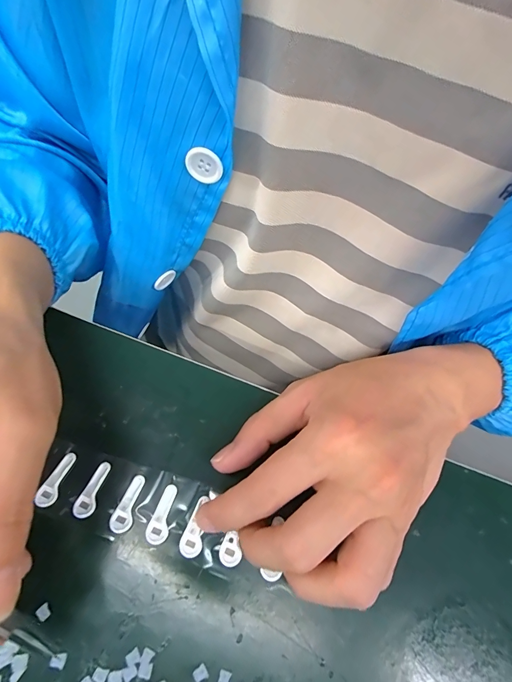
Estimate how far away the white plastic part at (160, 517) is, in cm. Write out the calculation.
Endpoints: (176, 487), (150, 544)
Real size ≈ 3.3 cm
Apparent size = √((176 - 150)² + (544 - 487)²) = 63 px
Focal length ≈ 360 px
Distance from the camera = focal length × real size / apparent size = 360 × 3.3 / 63 = 18.9 cm
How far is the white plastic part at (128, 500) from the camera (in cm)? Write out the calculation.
Endpoints: (143, 476), (114, 533)
Real size ≈ 3.4 cm
Apparent size = √((143 - 114)² + (533 - 476)²) = 64 px
Distance from the camera = focal length × real size / apparent size = 360 × 3.4 / 64 = 19.1 cm
